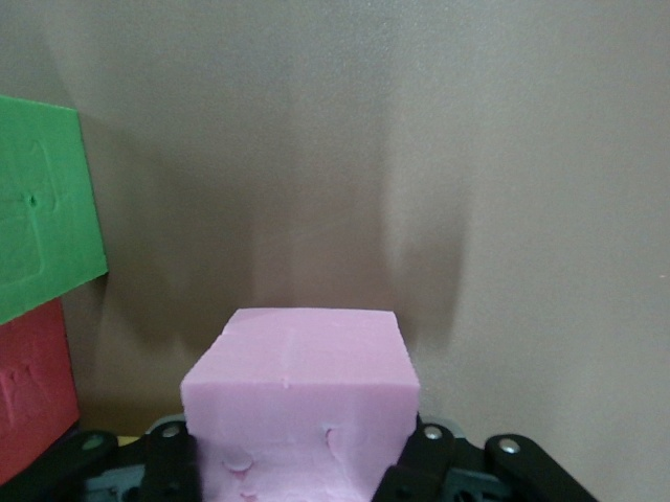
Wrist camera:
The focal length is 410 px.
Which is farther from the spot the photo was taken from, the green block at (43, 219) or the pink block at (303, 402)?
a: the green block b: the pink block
a: the green block
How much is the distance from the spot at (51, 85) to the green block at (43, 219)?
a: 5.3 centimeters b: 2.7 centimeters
a: 5.3 centimeters
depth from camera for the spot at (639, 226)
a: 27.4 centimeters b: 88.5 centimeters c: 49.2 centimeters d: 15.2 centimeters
d: 15.2 centimeters
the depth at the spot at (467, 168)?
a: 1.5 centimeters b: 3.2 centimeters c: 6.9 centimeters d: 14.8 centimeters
d: 14.8 centimeters
